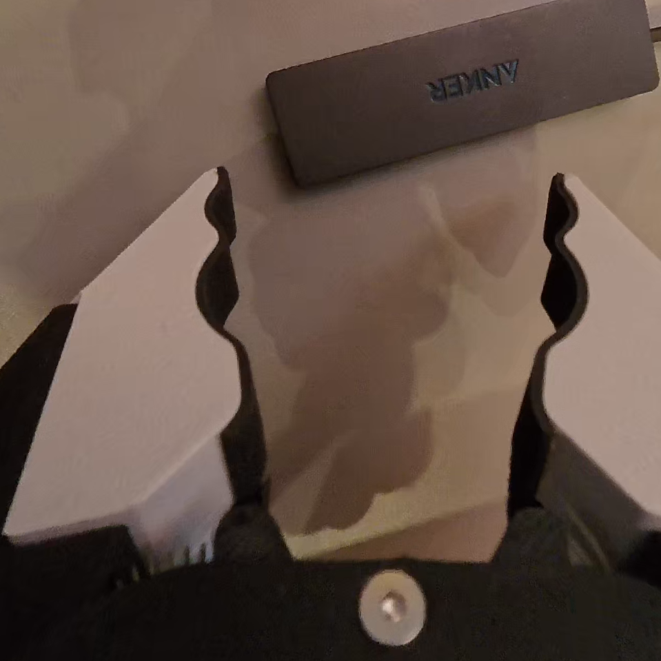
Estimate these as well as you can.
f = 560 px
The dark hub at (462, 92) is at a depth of 13.7 cm.
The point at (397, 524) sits 18.5 cm from the camera.
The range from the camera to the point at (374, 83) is 13.5 cm.
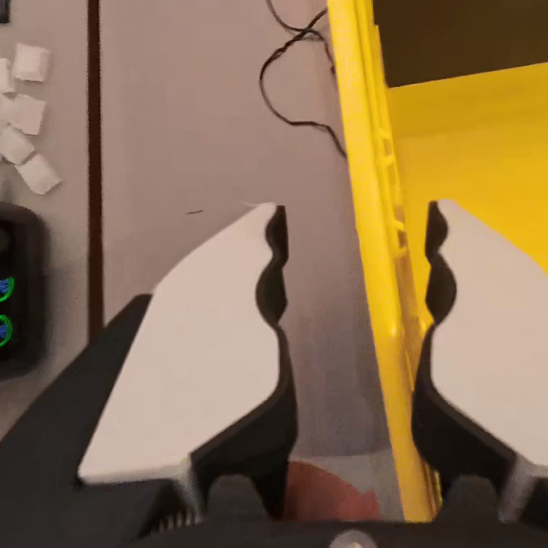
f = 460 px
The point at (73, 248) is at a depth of 22.9 cm.
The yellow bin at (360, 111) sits 9.3 cm from the camera.
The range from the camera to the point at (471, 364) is 7.2 cm.
